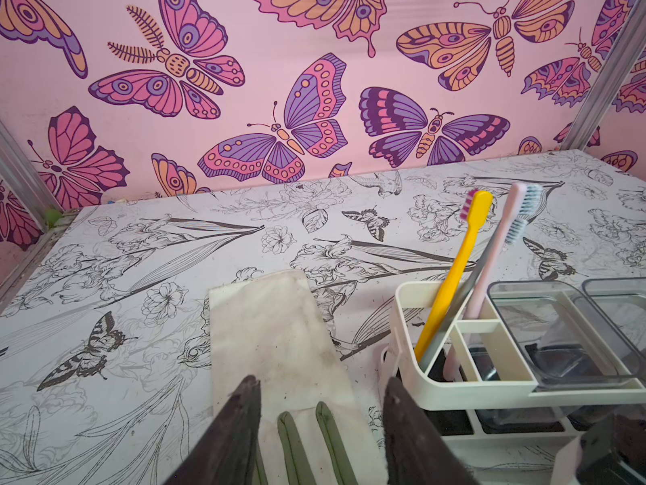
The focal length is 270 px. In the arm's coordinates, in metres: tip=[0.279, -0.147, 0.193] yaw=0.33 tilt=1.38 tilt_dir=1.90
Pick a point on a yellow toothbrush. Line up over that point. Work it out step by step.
Yellow toothbrush: at (453, 273)
Where the gripper would land: below the picture
Gap right in the picture ≈ 0.101 m
Gap up in the picture ≈ 0.106 m
Picture right, in the arm's axes = (cos(yaw), sin(yaw)) = (cos(0.33), sin(0.33)) = (0.946, 0.324)
Picture up, in the arm's axes = (-sin(yaw), cos(yaw)) = (-0.324, 0.946)
Move = gap right × picture right + gap up × picture up = 0.101 × (0.946, 0.324) + 0.106 × (-0.324, 0.946) = (0.061, 0.133) m
Target = tip + move = (0.279, -0.147) + (0.061, 0.133) = (0.340, -0.014) m
Distance to move = √(0.061² + 0.133²) = 0.146 m
Lined up already (within 0.02 m)? 0.146 ≥ 0.02, so no
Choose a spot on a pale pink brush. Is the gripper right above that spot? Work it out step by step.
Pale pink brush: at (506, 226)
Where the gripper would land: below the picture
Gap right in the picture ≈ 0.124 m
Gap up in the picture ≈ 0.106 m
Picture right, in the arm's axes = (cos(yaw), sin(yaw)) = (cos(0.33), sin(0.33)) = (0.946, 0.324)
Picture up, in the arm's axes = (-sin(yaw), cos(yaw)) = (-0.324, 0.946)
Move = gap right × picture right + gap up × picture up = 0.124 × (0.946, 0.324) + 0.106 × (-0.324, 0.946) = (0.083, 0.140) m
Target = tip + move = (0.279, -0.147) + (0.083, 0.140) = (0.362, -0.007) m
Distance to move = √(0.083² + 0.140²) = 0.163 m
Lined up (within 0.02 m)? 0.163 ≥ 0.02, so no
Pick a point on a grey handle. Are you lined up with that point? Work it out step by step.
Grey handle: at (455, 308)
Where the gripper would land: below the picture
Gap right in the picture ≈ 0.102 m
Gap up in the picture ≈ 0.090 m
Picture right, in the arm's axes = (cos(yaw), sin(yaw)) = (cos(0.33), sin(0.33)) = (0.946, 0.324)
Picture up, in the arm's axes = (-sin(yaw), cos(yaw)) = (-0.324, 0.946)
Move = gap right × picture right + gap up × picture up = 0.102 × (0.946, 0.324) + 0.090 × (-0.324, 0.946) = (0.067, 0.118) m
Target = tip + move = (0.279, -0.147) + (0.067, 0.118) = (0.346, -0.029) m
Distance to move = √(0.067² + 0.118²) = 0.136 m
Lined up (within 0.02 m)? 0.136 ≥ 0.02, so no
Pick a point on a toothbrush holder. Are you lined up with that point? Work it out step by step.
Toothbrush holder: at (488, 392)
Where the gripper would land: below the picture
Gap right in the picture ≈ 0.102 m
Gap up in the picture ≈ 0.033 m
Picture right, in the arm's axes = (cos(yaw), sin(yaw)) = (cos(0.33), sin(0.33)) = (0.946, 0.324)
Picture up, in the arm's axes = (-sin(yaw), cos(yaw)) = (-0.324, 0.946)
Move = gap right × picture right + gap up × picture up = 0.102 × (0.946, 0.324) + 0.033 × (-0.324, 0.946) = (0.086, 0.064) m
Target = tip + move = (0.279, -0.147) + (0.086, 0.064) = (0.365, -0.083) m
Distance to move = √(0.086² + 0.064²) = 0.107 m
Lined up (within 0.02 m)? 0.107 ≥ 0.02, so no
